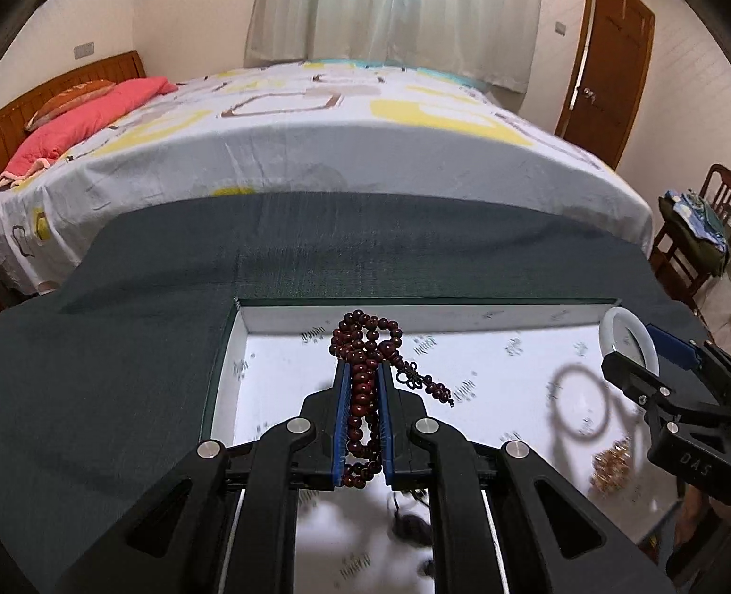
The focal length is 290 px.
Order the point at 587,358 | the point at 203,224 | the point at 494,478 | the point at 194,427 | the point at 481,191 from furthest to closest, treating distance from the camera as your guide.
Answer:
the point at 481,191
the point at 203,224
the point at 587,358
the point at 194,427
the point at 494,478

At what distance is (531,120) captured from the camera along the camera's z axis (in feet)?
4.777

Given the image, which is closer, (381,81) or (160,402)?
(160,402)

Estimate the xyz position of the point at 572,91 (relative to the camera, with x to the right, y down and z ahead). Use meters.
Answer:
(1.412, -1.399, 1.213)

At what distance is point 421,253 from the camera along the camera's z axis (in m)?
0.282

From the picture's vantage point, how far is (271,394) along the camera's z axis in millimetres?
163

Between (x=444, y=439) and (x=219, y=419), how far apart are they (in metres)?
0.120

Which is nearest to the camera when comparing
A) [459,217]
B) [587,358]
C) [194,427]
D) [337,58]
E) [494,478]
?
[494,478]

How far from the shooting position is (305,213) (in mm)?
313

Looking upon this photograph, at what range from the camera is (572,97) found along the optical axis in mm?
1241

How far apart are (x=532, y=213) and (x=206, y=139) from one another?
0.477 metres

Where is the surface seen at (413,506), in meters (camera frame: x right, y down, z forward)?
(0.026, 0.112, 0.125)

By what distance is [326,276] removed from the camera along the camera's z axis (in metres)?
0.250

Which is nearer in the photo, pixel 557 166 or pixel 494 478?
pixel 494 478

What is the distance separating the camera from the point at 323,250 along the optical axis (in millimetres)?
272

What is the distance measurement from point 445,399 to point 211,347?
15.6 centimetres

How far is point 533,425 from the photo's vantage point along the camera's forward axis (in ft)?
0.515

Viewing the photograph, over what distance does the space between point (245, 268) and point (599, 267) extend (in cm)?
43.8

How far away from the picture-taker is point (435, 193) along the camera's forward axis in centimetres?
36.8

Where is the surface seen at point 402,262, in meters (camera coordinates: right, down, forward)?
(0.034, -0.033, 0.270)

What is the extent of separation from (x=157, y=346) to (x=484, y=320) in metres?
0.243

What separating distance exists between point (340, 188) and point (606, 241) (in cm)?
45.1
